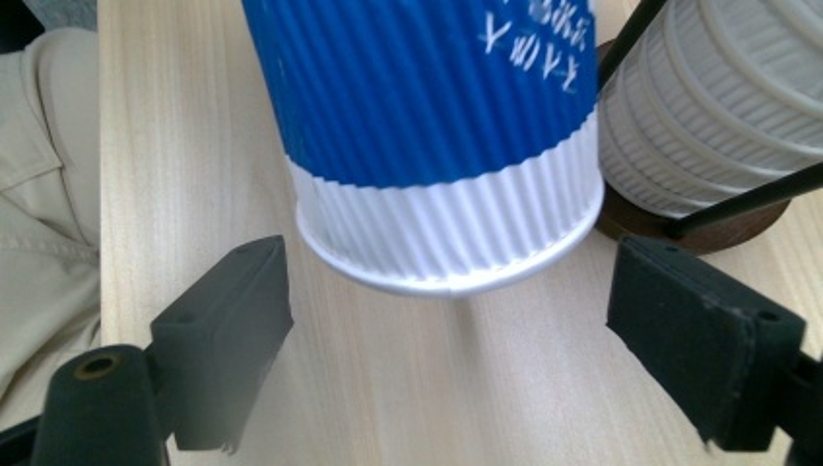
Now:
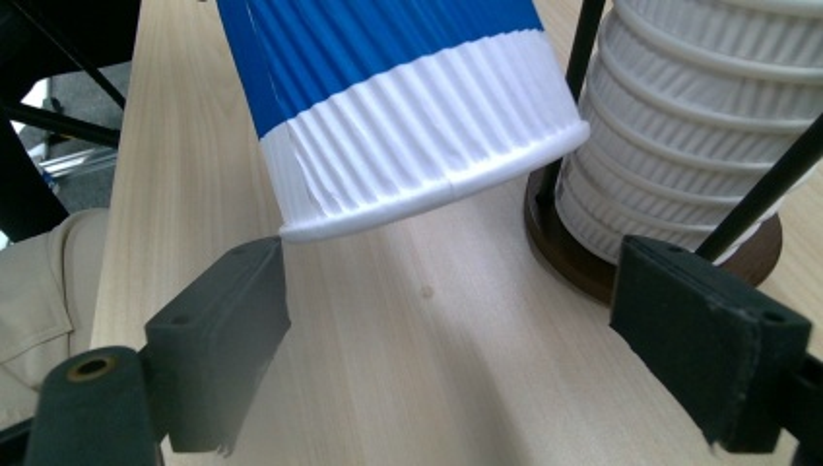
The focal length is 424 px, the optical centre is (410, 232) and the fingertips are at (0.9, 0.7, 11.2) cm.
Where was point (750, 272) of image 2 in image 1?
[748, 225]
